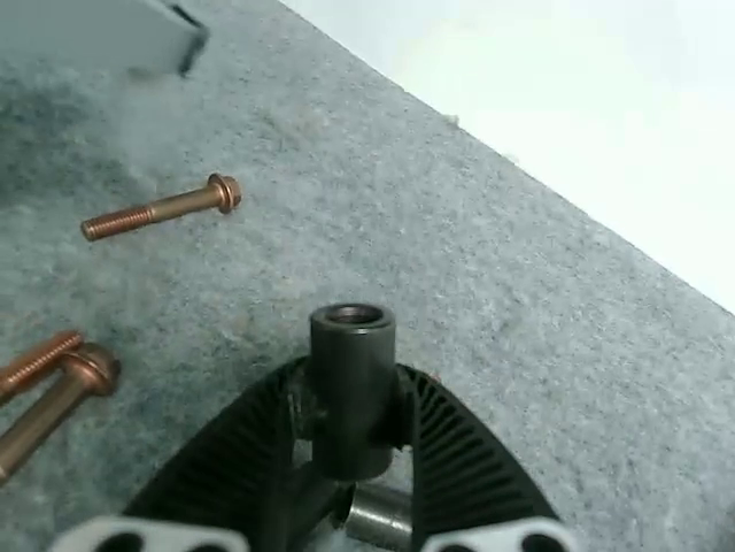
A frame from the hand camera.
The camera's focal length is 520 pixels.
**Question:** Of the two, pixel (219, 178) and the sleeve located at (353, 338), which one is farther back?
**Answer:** pixel (219, 178)

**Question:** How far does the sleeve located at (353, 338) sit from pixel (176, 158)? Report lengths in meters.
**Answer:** 0.218

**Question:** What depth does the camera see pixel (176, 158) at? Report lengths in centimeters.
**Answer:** 28.3

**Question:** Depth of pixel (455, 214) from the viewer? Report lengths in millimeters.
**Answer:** 348

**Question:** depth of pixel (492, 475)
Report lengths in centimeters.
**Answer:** 8.9

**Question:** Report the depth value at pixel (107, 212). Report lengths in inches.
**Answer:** 9.3

